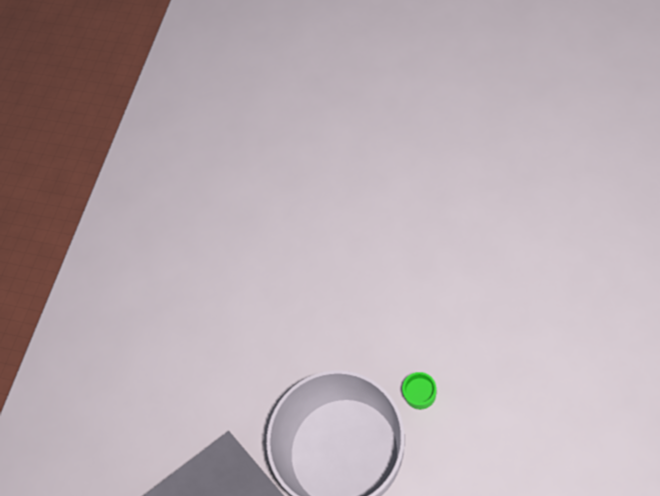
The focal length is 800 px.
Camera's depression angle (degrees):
64
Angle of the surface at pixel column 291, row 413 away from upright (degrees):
6
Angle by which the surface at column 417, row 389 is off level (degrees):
0
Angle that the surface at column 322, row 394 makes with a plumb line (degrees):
8
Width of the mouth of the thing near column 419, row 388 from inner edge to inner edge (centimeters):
3
